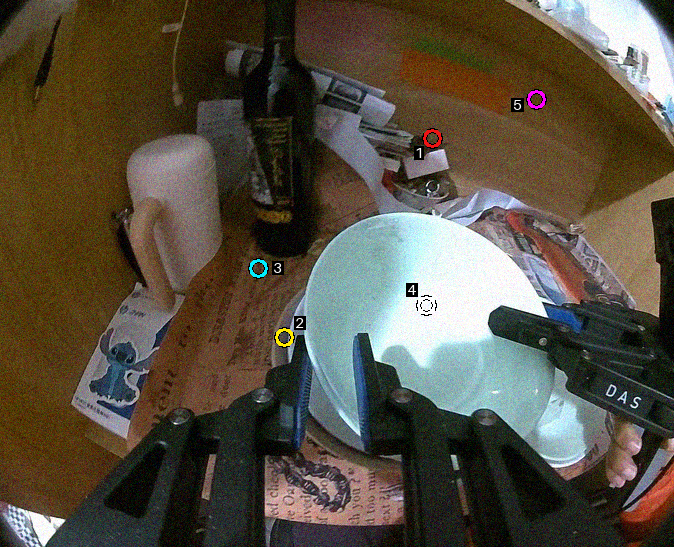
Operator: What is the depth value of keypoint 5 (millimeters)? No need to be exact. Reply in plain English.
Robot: Keypoint 5 sits about 331 mm away.
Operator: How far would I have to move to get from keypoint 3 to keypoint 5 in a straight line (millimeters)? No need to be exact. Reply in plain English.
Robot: Best guess: 559 mm.
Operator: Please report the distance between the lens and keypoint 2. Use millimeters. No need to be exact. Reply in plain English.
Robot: Looks like 155 mm.
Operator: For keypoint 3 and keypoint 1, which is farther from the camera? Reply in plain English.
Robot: keypoint 1
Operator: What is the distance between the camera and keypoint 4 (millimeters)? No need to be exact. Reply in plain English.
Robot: Maybe 170 mm.
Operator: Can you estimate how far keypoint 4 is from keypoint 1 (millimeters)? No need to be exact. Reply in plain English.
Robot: Best guess: 382 mm.
